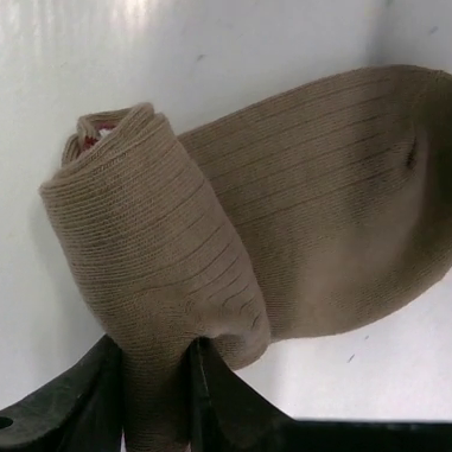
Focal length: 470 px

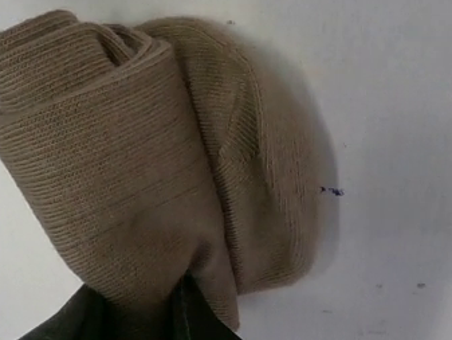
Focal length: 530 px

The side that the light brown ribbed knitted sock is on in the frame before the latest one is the right.
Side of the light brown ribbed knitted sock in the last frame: left.
